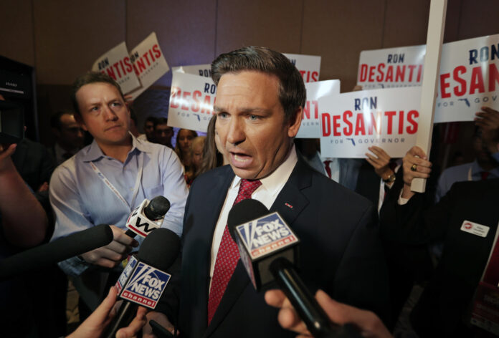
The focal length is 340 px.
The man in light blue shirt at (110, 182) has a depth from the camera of 122.1 centimeters.
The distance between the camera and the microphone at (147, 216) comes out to 82.5 centimeters.
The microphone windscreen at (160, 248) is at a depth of 72.6 centimeters.
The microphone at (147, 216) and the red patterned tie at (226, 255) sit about 21.4 centimeters from each other.
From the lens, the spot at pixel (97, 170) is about 123.1 centimeters away.
